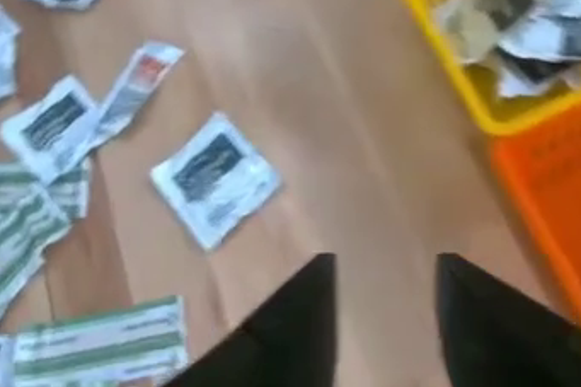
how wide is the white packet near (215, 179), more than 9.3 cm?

No

